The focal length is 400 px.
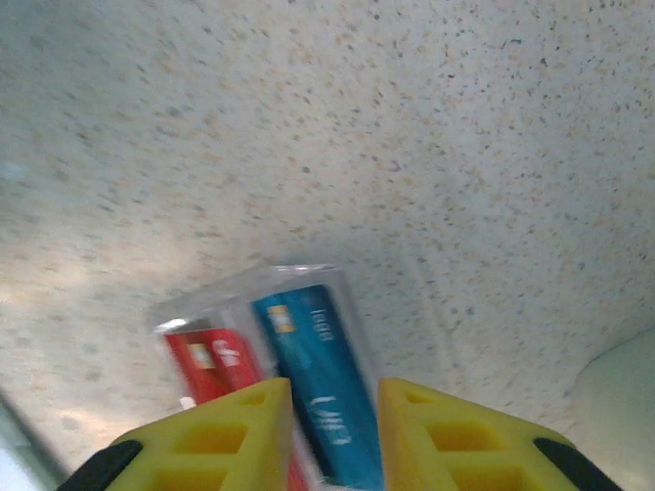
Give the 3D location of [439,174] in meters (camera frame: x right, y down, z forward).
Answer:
(0.055, -0.037, 0.198)

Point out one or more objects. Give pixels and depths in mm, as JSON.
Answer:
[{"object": "credit cards", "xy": [307, 344], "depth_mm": 141}]

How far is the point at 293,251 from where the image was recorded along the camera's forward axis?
0.188 m

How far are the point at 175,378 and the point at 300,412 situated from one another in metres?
0.068

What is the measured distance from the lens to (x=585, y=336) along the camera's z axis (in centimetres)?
22.0

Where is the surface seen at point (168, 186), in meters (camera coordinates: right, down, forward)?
(-0.071, -0.028, 0.176)

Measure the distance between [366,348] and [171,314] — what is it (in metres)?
0.093

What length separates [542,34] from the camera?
7.96 inches

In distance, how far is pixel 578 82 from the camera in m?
0.208

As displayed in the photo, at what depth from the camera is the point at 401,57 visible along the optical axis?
19.0 centimetres

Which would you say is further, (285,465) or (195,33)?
(195,33)

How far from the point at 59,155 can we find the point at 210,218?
0.067 m

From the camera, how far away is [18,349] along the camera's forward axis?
0.169m

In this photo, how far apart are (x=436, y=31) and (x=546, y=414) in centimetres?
21.0

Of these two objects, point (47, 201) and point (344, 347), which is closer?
point (344, 347)

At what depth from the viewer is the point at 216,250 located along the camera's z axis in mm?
181

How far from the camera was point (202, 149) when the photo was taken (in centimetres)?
17.7

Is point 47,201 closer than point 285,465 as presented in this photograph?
No
